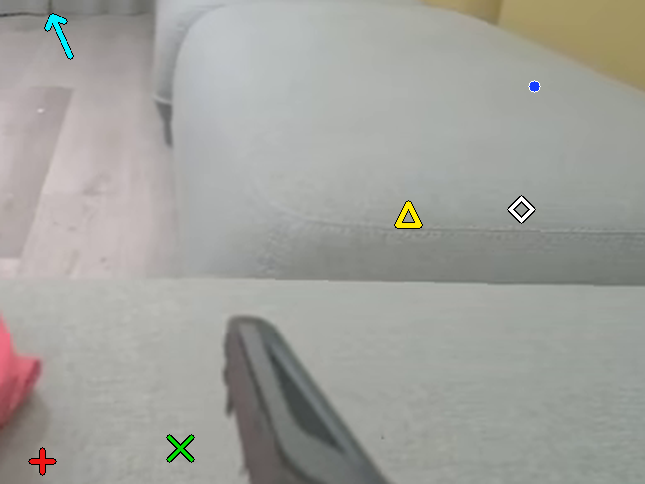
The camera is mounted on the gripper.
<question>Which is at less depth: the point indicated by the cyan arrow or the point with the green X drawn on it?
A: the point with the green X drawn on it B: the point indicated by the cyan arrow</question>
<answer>A</answer>
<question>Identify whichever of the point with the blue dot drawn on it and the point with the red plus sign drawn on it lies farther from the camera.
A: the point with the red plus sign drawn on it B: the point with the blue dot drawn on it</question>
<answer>B</answer>
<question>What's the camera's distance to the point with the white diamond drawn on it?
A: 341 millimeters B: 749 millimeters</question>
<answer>B</answer>
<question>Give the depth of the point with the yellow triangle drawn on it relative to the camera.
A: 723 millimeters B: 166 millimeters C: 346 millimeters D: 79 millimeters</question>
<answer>A</answer>
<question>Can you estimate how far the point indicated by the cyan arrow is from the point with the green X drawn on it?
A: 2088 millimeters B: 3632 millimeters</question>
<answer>B</answer>
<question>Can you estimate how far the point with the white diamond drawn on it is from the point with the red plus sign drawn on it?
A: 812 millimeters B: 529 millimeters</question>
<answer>B</answer>
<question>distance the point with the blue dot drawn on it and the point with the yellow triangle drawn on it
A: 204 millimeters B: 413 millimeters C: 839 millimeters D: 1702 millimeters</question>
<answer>B</answer>
